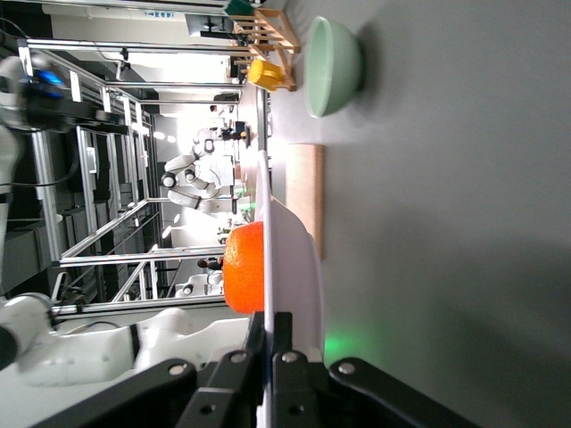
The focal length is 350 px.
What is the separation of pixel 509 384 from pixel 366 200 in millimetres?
280

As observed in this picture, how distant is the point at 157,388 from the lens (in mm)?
102

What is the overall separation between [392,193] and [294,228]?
0.780 feet

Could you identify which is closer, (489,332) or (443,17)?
(489,332)

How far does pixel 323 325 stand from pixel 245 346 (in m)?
0.064

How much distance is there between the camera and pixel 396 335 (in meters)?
0.401

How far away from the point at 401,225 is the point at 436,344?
12.8 centimetres

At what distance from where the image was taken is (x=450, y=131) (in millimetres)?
294

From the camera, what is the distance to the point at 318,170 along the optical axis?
27.14 inches

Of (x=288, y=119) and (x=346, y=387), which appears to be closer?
(x=346, y=387)

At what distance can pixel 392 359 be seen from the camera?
41.3 cm

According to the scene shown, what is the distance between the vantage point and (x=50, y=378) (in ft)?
2.403

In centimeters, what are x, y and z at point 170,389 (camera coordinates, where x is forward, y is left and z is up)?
(10.3, 3.5, -5.2)

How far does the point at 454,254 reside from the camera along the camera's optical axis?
29.4 cm

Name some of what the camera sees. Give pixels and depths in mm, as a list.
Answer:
- plate [290, 241]: 191 mm
- orange [244, 279]: 210 mm

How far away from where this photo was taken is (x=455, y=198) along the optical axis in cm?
29.0

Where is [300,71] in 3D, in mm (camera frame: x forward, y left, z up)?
(848, -29, 354)
